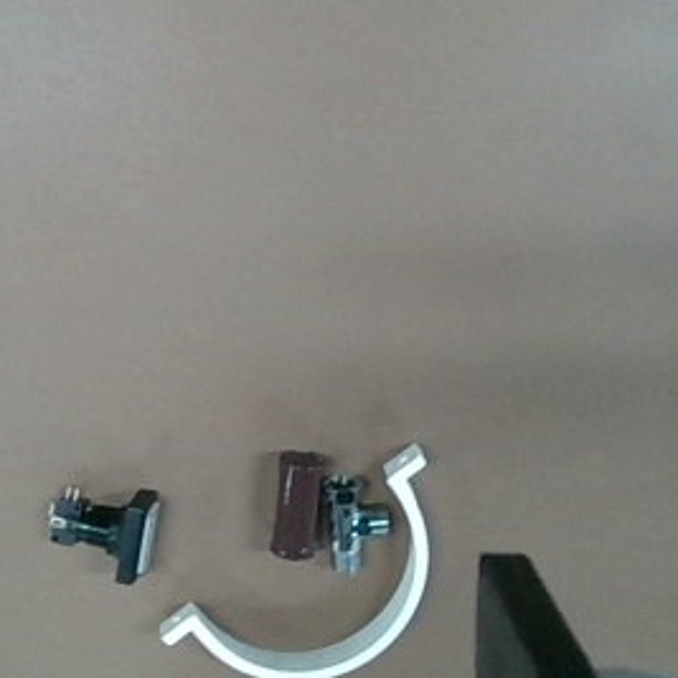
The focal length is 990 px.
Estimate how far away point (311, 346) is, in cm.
61.1
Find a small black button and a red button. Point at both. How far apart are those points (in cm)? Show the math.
Small black button: at (107, 529), depth ≈ 60.0 cm
Red button: at (298, 506), depth ≈ 59.8 cm
Gap across the image ≈ 11.7 cm
Depth gap = 60.0 − 59.8 = 0.2 cm
Straight-line distance = √(gap across the image² + depth gap²) = √(11.7² + 0.2²) = 11.7 cm
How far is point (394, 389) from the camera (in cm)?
61.6
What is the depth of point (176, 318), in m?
0.606
